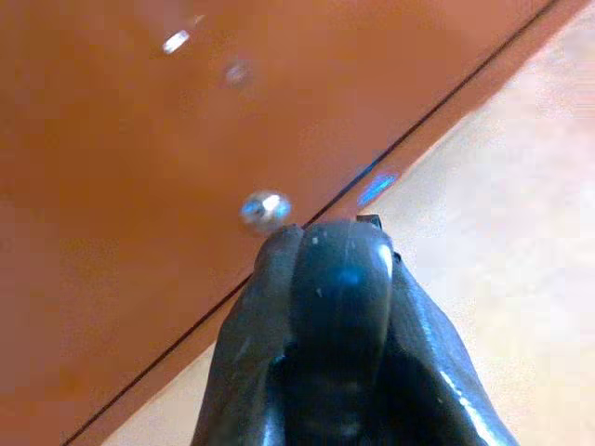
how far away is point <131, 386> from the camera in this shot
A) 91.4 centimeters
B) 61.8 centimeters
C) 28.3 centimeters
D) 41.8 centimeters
B
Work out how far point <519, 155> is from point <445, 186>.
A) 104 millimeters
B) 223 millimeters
A
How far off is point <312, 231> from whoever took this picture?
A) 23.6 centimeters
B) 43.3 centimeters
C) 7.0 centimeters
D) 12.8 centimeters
C
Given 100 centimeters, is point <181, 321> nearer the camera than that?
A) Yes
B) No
A
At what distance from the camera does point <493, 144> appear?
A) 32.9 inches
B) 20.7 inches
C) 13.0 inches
B
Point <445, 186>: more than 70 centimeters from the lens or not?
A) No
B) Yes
A
